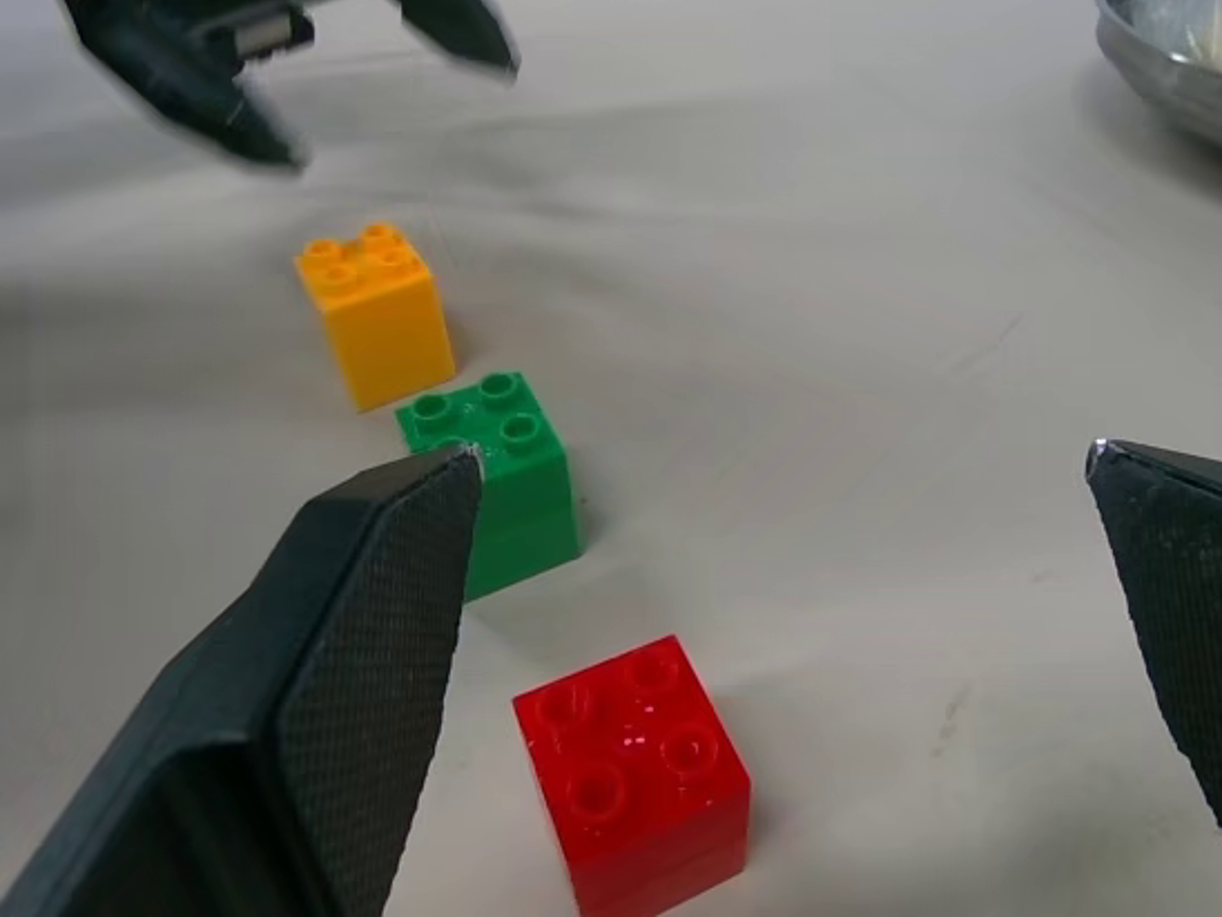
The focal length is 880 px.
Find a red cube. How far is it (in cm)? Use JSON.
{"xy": [636, 768], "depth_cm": 13.7}
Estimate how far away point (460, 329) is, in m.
0.274
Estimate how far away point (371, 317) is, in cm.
23.4
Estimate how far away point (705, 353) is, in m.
0.266
